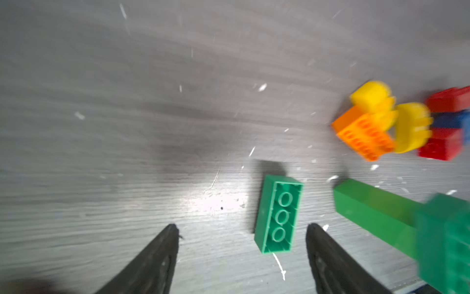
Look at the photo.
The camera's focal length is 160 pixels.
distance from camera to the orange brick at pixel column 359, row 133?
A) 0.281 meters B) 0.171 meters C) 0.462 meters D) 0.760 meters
B)
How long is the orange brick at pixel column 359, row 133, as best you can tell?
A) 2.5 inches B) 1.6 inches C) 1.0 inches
A)
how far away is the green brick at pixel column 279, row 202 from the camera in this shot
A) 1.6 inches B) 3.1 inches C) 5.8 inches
C)
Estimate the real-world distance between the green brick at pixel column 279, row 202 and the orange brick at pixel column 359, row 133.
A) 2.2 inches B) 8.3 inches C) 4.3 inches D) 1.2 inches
C)
